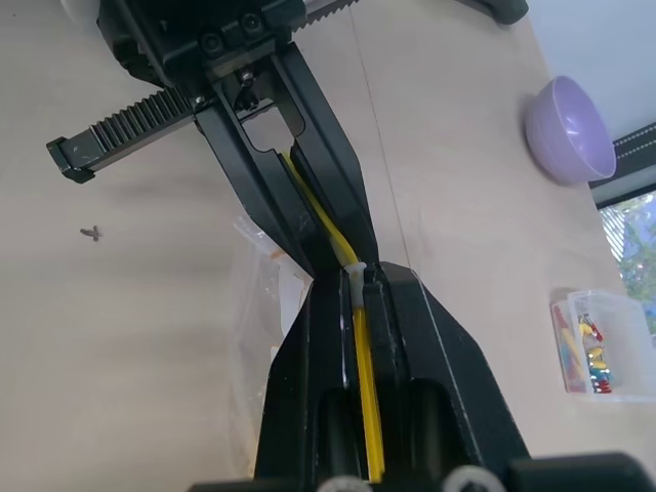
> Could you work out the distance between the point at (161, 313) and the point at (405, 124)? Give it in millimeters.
242 mm
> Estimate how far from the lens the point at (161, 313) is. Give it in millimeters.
182 mm
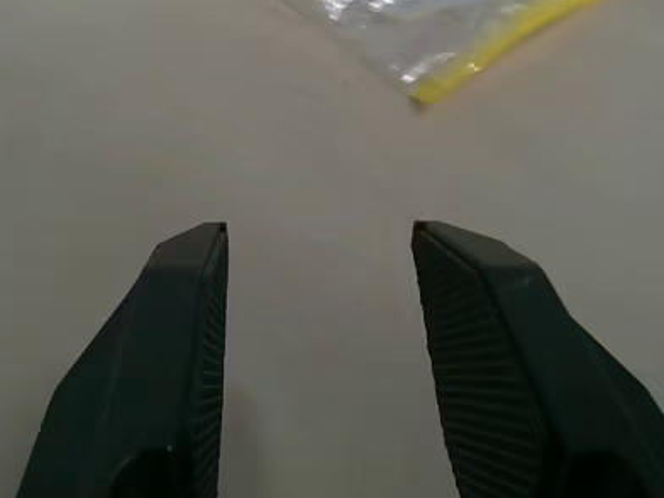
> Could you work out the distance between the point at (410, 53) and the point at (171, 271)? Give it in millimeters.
144 mm
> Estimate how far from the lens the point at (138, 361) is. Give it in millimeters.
66 mm
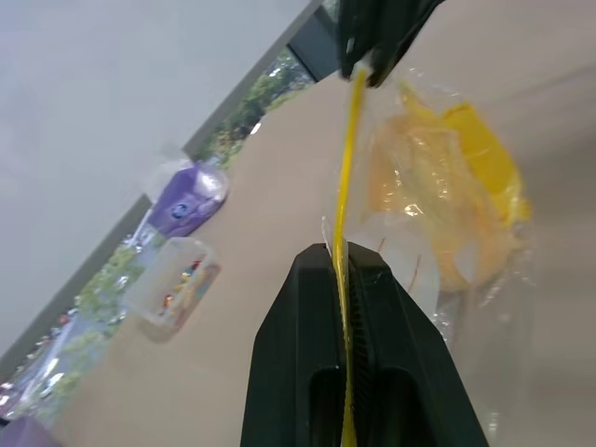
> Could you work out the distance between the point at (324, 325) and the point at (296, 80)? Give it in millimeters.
1166 mm
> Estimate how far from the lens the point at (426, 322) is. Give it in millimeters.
67 mm
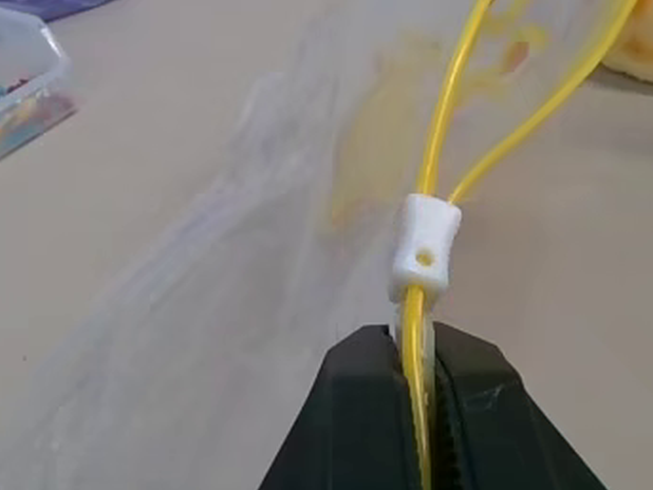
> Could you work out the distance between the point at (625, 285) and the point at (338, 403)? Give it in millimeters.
121 mm
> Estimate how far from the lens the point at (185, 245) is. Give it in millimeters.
235 mm
